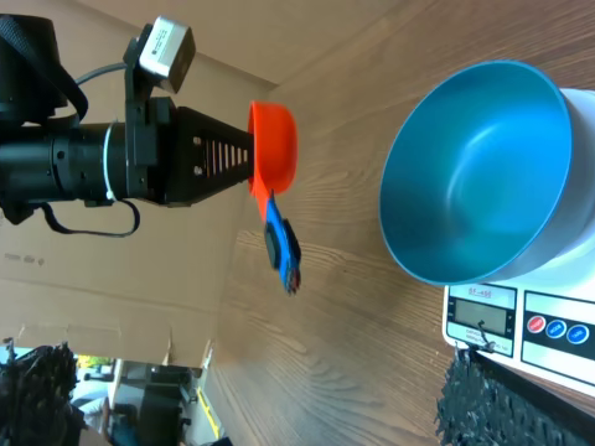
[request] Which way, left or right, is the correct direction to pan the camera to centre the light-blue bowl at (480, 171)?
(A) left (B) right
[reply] (B)
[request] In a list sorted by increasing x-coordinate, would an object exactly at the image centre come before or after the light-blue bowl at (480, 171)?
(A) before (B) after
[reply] (A)
